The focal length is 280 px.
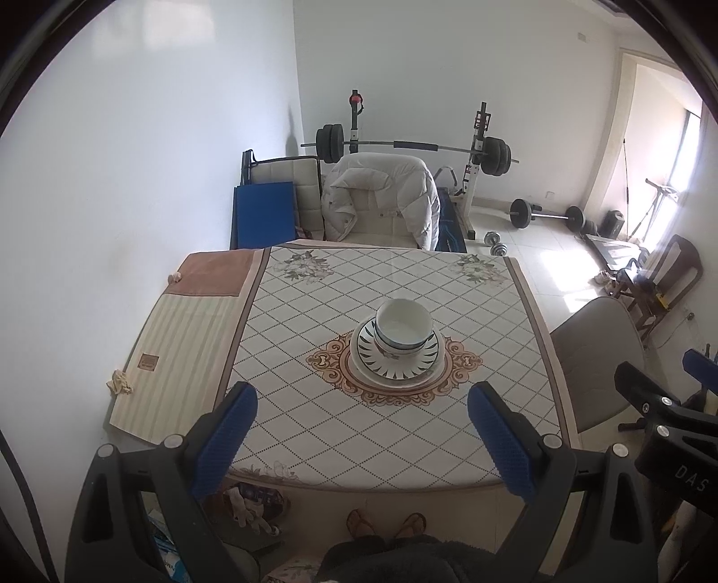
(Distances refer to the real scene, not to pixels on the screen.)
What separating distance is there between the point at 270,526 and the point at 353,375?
2.496 feet

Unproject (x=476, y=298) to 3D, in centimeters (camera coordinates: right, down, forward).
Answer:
(32.8, -2.0, 73.2)

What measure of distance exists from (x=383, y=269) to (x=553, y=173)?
256.9 centimetres

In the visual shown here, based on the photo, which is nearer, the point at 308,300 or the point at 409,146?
the point at 308,300

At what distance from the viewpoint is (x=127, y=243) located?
0.571 metres

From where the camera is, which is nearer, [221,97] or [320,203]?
[221,97]

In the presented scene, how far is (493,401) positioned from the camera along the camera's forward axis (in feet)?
0.323

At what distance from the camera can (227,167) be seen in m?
1.058

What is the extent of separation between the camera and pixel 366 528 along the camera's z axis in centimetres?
84.4

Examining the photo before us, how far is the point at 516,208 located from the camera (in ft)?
7.123

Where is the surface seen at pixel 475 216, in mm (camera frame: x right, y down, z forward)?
(1072, -828, 2330)

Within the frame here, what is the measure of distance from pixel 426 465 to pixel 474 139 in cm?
219.5

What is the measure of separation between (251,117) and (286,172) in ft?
1.370

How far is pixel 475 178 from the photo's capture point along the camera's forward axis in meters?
1.991

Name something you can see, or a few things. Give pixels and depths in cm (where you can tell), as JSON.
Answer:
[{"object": "striped cloth", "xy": [180, 341], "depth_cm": 64.5}, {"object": "grey chair", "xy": [597, 354]}, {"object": "table", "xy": [292, 323], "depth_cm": 68.5}, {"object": "blue-leaf plate", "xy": [420, 363], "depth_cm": 57.5}, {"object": "white jacket", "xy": [382, 197], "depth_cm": 126.1}]

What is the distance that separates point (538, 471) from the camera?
2.51 inches

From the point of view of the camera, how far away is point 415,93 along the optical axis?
1.728m
